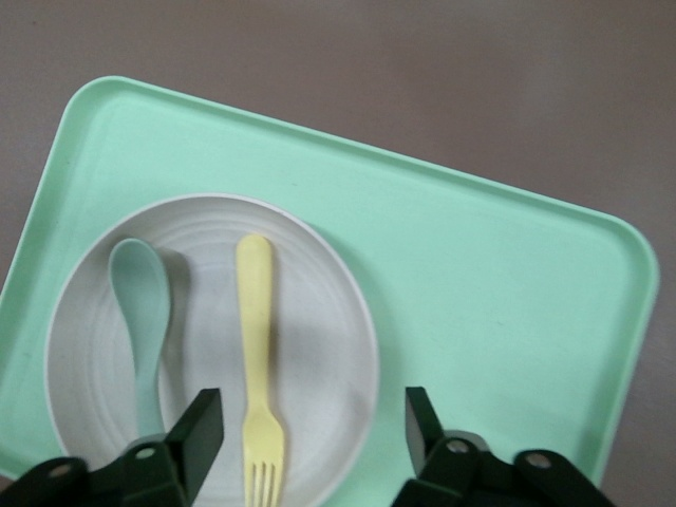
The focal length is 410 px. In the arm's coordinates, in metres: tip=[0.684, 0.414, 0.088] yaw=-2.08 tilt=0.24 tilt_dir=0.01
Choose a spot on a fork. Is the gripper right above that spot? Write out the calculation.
Fork: pixel (261, 428)
Spot straight below the gripper: (338, 365)
Error right in the picture ≈ -0.046 m
Error up in the picture ≈ -0.035 m
Picture right, in the arm's axes = (cos(yaw), sin(yaw)) = (cos(-2.08), sin(-2.08)) = (-0.487, -0.873)
Picture up, in the arm's axes = (-sin(yaw), cos(yaw)) = (0.873, -0.487)
Move = error right * picture right + error up * picture up = -0.046 * (-0.487, -0.873) + (-0.035) * (0.873, -0.487) = (-0.008, 0.057) m
New position = tip + move = (0.684, 0.414) + (-0.008, 0.057) = (0.676, 0.471) m
Length of the move = sqrt((-0.008)^2 + 0.057^2) = 0.058 m
Lined up (within 0.02 m)? 0.058 >= 0.02, so no
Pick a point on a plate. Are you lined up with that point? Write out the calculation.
Plate: pixel (324, 385)
Spot straight below the gripper: (338, 365)
Error right in the picture ≈ -0.008 m
Error up in the picture ≈ -0.012 m
Picture right, in the arm's axes = (cos(yaw), sin(yaw)) = (cos(-2.08), sin(-2.08)) = (-0.487, -0.873)
Picture up, in the arm's axes = (-sin(yaw), cos(yaw)) = (0.873, -0.487)
Move = error right * picture right + error up * picture up = -0.008 * (-0.487, -0.873) + (-0.012) * (0.873, -0.487) = (-0.007, 0.013) m
New position = tip + move = (0.684, 0.414) + (-0.007, 0.013) = (0.677, 0.427) m
Length of the move = sqrt((-0.007)^2 + 0.013^2) = 0.015 m
Lined up (within 0.02 m)? 0.015 < 0.02, so yes
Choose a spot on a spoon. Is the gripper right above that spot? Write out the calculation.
Spoon: pixel (139, 280)
Spot straight below the gripper: (338, 365)
Error right in the picture ≈ -0.119 m
Error up in the picture ≈ 0.054 m
Picture right, in the arm's axes = (cos(yaw), sin(yaw)) = (cos(-2.08), sin(-2.08)) = (-0.487, -0.873)
Picture up, in the arm's axes = (-sin(yaw), cos(yaw)) = (0.873, -0.487)
Move = error right * picture right + error up * picture up = -0.119 * (-0.487, -0.873) + 0.054 * (0.873, -0.487) = (0.105, 0.078) m
New position = tip + move = (0.684, 0.414) + (0.105, 0.078) = (0.789, 0.492) m
Length of the move = sqrt(0.105^2 + 0.078^2) = 0.131 m
Lined up (within 0.02 m)? 0.131 >= 0.02, so no
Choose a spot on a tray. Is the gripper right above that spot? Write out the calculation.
Tray: pixel (510, 296)
Spot straight below the gripper: (338, 365)
Error right in the picture ≈ 0.103 m
Error up in the picture ≈ 0.041 m
Picture right, in the arm's axes = (cos(yaw), sin(yaw)) = (cos(-2.08), sin(-2.08)) = (-0.487, -0.873)
Picture up, in the arm's axes = (-sin(yaw), cos(yaw)) = (0.873, -0.487)
Move = error right * picture right + error up * picture up = 0.103 * (-0.487, -0.873) + 0.041 * (0.873, -0.487) = (-0.014, -0.110) m
New position = tip + move = (0.684, 0.414) + (-0.014, -0.110) = (0.670, 0.304) m
Length of the move = sqrt((-0.014)^2 + (-0.110)^2) = 0.111 m
Lined up (within 0.02 m)? 0.111 >= 0.02, so no
